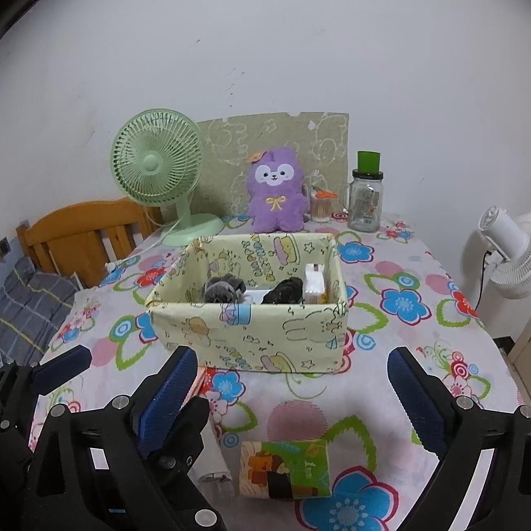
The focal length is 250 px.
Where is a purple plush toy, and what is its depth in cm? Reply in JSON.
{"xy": [274, 179], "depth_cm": 54.8}
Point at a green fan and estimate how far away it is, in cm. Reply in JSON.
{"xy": [156, 157], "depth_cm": 39.7}
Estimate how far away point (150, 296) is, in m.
0.229
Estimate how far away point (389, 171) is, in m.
0.612
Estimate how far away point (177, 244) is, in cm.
55.5
